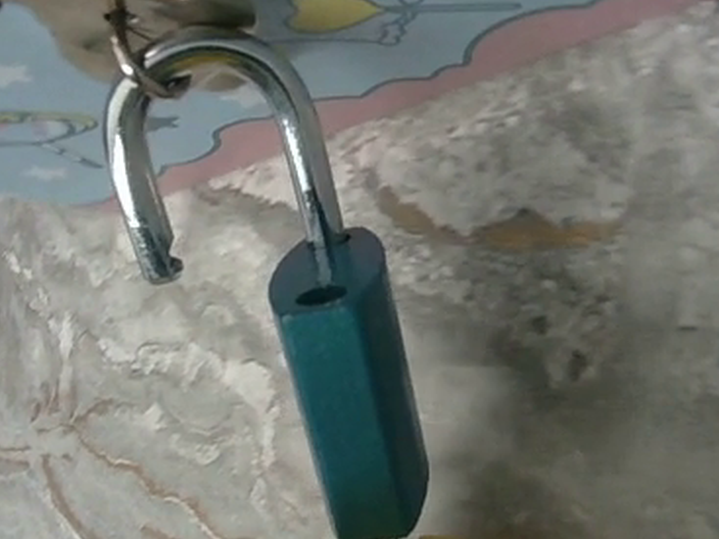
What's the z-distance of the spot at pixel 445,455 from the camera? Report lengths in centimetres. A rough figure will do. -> 10 centimeters
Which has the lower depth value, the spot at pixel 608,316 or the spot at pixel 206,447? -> the spot at pixel 608,316
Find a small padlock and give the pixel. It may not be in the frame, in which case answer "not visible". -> 347,392
